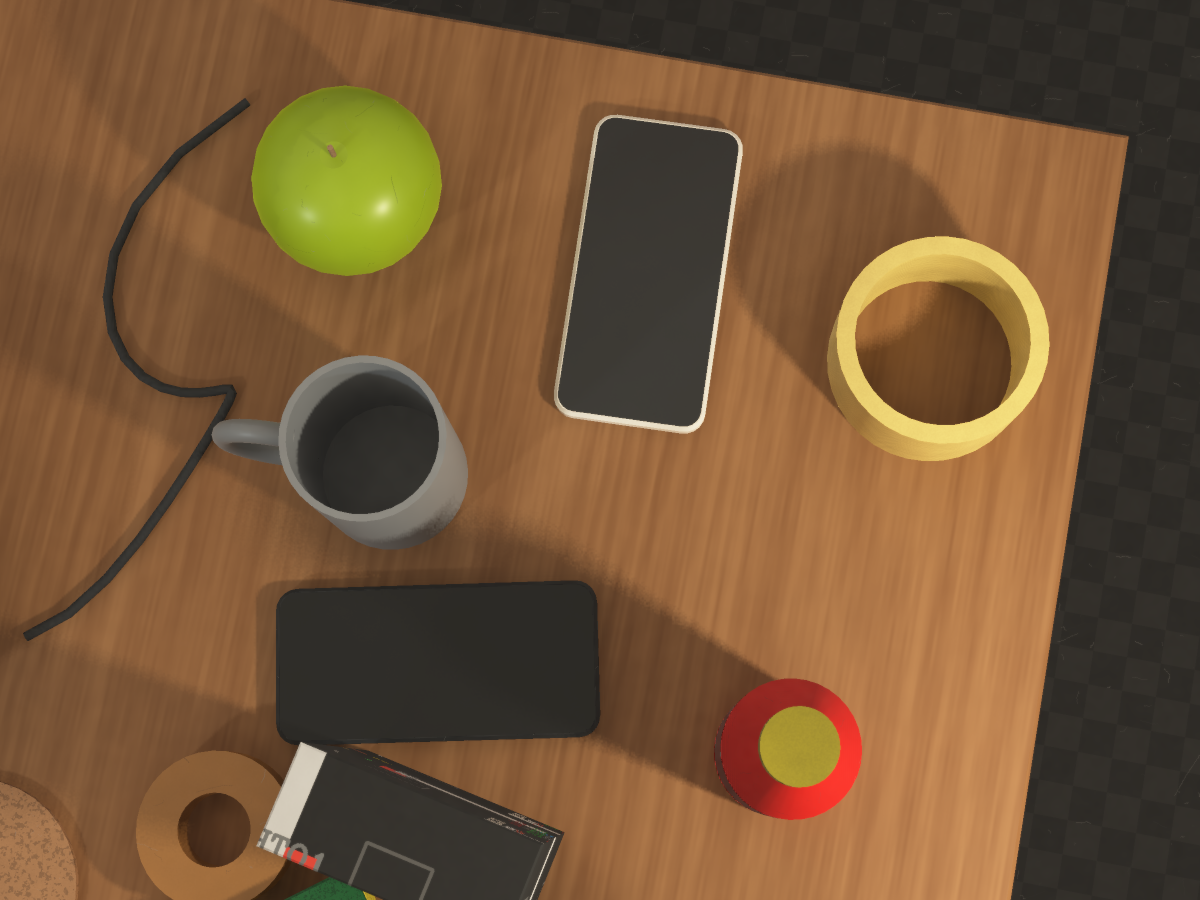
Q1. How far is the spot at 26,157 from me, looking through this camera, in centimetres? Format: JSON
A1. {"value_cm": 95.0}

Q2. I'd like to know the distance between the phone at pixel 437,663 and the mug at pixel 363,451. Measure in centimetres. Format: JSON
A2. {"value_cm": 10.3}

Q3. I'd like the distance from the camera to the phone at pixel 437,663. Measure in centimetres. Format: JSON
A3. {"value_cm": 89.9}

